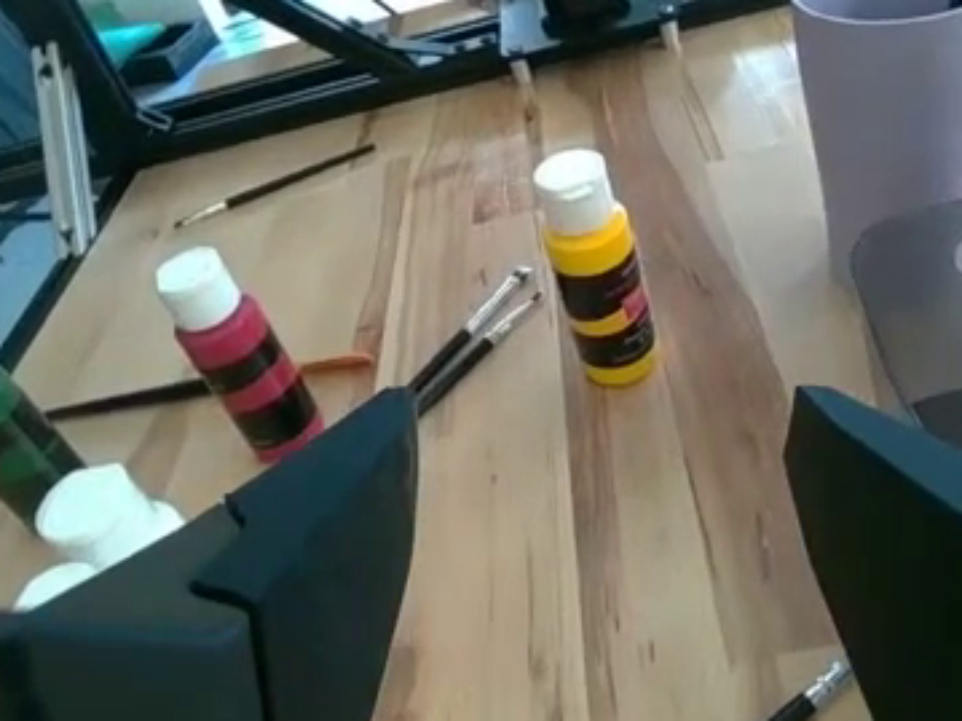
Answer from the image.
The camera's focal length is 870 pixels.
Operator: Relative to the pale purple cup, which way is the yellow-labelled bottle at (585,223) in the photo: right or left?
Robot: Left
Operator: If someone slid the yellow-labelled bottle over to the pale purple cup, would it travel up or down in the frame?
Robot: Up
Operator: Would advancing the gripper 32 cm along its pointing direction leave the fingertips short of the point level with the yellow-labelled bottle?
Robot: No
